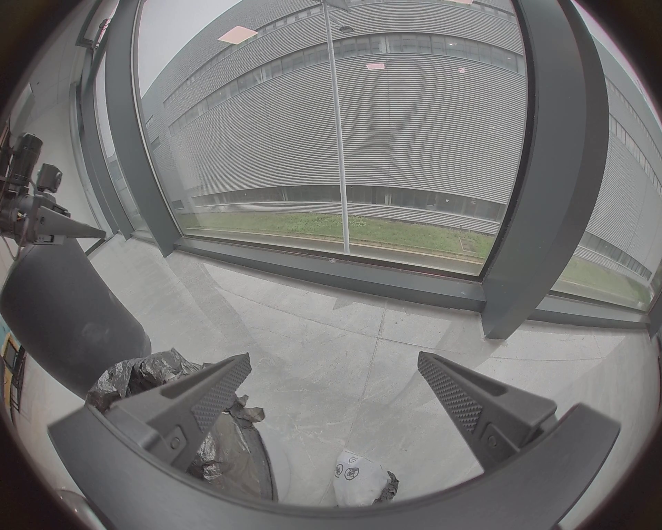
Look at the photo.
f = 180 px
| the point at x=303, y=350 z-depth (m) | 0.376 |
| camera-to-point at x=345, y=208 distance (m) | 0.459 |
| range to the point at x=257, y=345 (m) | 0.393 |
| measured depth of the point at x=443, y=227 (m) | 0.384 |
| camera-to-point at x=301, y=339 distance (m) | 0.399 |
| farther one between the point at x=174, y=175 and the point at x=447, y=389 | point at x=174, y=175 |
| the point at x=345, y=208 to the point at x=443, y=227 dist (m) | 0.249 |
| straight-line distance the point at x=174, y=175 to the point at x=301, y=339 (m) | 0.917 |
